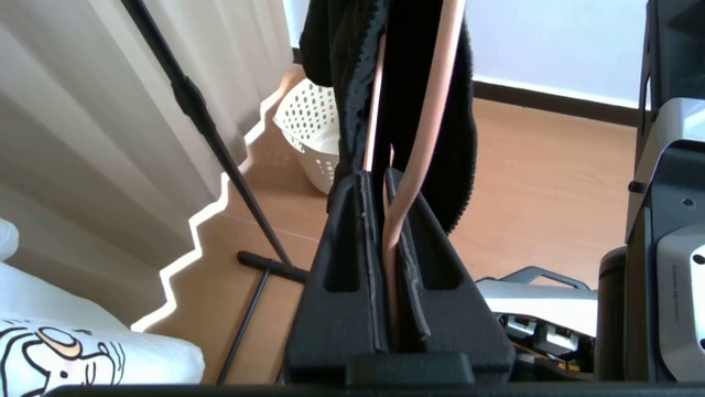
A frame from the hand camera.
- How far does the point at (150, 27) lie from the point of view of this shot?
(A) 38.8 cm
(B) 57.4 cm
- A
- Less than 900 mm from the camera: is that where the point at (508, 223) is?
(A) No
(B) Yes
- A
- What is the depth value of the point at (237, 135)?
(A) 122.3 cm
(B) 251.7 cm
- A
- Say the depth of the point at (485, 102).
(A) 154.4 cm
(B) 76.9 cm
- A
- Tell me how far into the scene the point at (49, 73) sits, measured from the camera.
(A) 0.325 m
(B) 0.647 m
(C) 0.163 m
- B
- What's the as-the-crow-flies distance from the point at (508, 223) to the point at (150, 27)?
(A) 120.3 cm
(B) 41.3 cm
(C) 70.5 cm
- A
